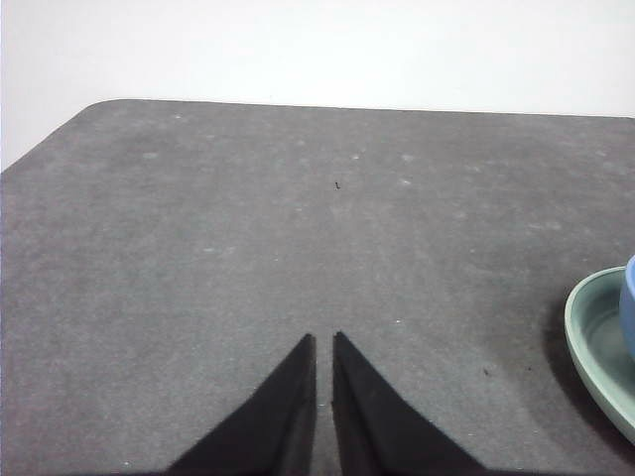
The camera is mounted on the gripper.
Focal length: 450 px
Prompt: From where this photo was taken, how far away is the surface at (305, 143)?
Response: About 0.583 m.

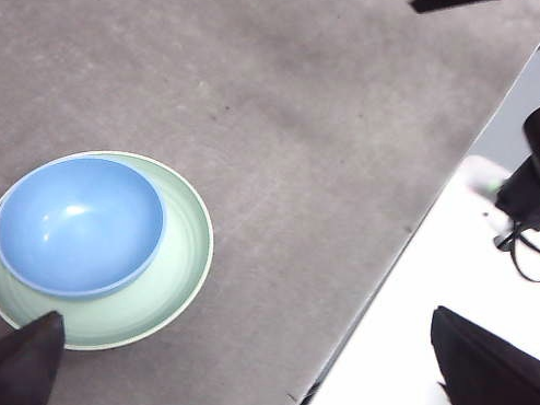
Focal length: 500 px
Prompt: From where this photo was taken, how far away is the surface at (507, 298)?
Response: About 0.511 m.

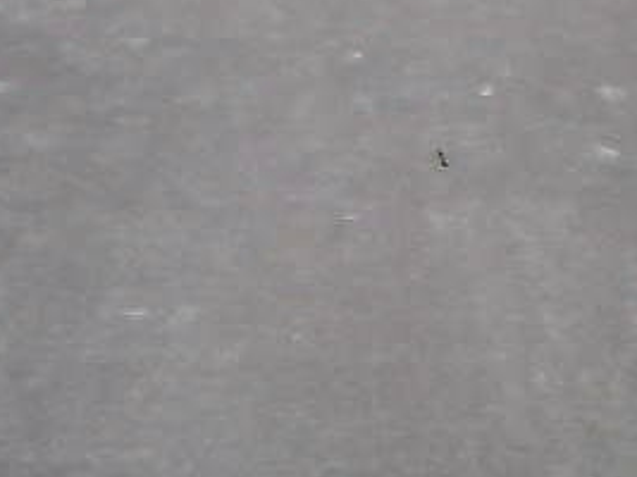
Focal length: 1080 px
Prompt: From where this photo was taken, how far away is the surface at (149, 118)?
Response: About 0.519 m.

